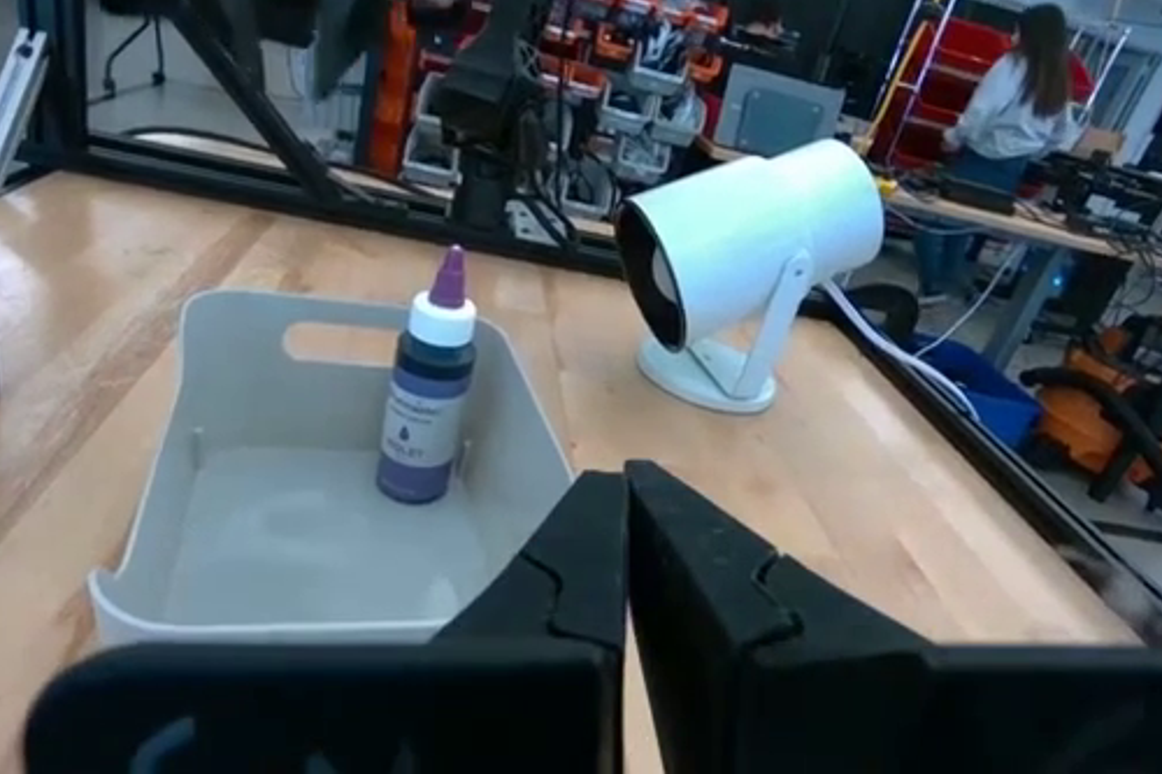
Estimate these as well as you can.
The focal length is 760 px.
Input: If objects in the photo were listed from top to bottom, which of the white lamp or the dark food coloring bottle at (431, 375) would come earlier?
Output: The white lamp
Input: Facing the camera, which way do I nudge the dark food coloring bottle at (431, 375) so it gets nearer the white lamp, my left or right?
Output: Left
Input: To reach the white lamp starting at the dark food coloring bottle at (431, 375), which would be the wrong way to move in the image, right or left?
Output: Left
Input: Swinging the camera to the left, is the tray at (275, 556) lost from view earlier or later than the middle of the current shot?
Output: Later
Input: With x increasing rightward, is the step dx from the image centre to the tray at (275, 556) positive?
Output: No
